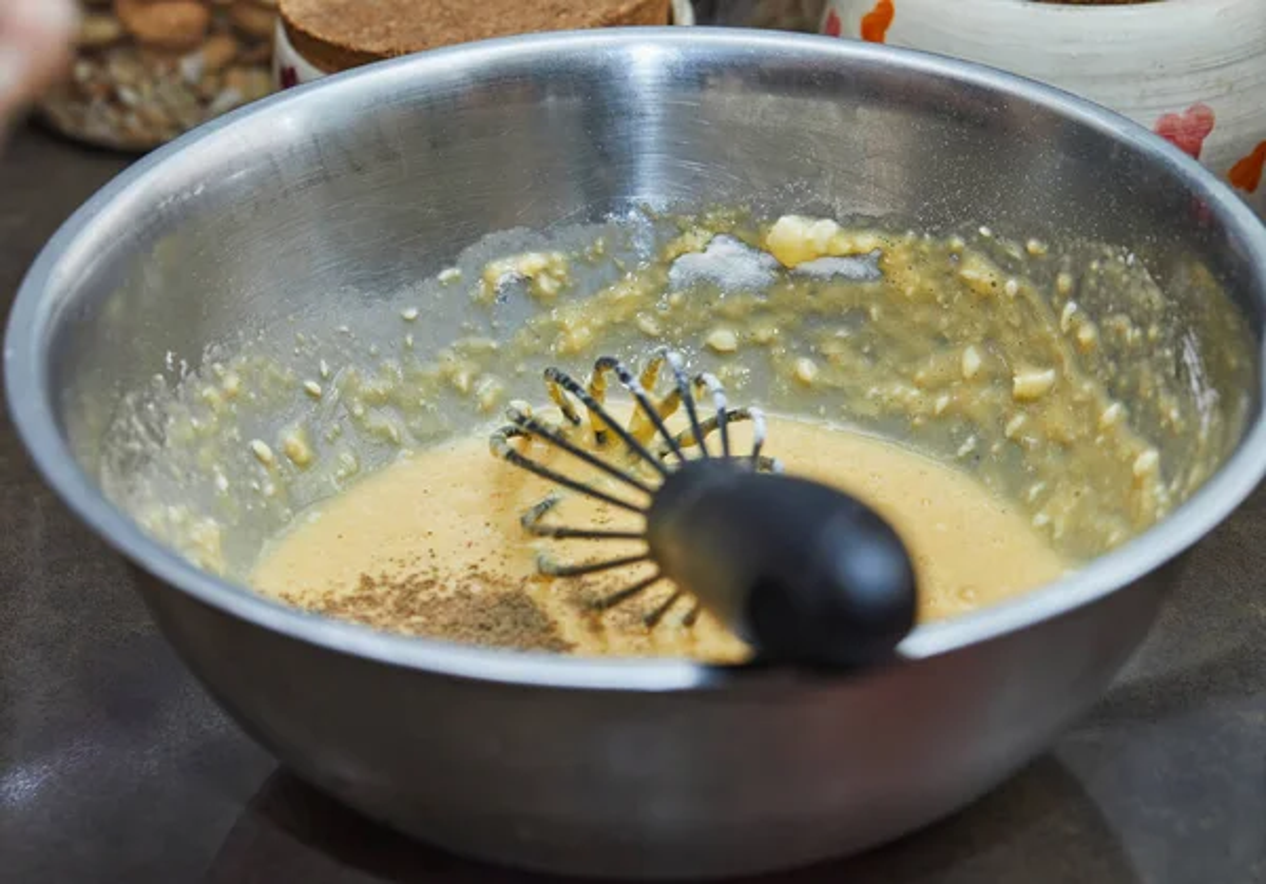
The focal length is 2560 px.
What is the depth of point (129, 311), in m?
0.640
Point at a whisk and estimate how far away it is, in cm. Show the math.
Location: (720, 520)
Edge pixels: (513, 406), (906, 633)
Apparent size = sqrt((906 - 513)**2 + (633 - 406)**2) = 454 px
Actual size ~ 9.2 cm
Distance = focal length * actual size / apparent size = 2560 * 9.2 / 454 = 51.9 cm
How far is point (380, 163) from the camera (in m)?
0.707
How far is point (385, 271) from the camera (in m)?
0.728
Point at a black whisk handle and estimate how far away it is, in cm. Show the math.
Location: (785, 564)
Edge pixels: (655, 498), (912, 627)
Apparent size = sqrt((912 - 655)**2 + (627 - 498)**2) = 288 px
Actual size ~ 5.7 cm
Distance = focal length * actual size / apparent size = 2560 * 5.7 / 288 = 50.7 cm
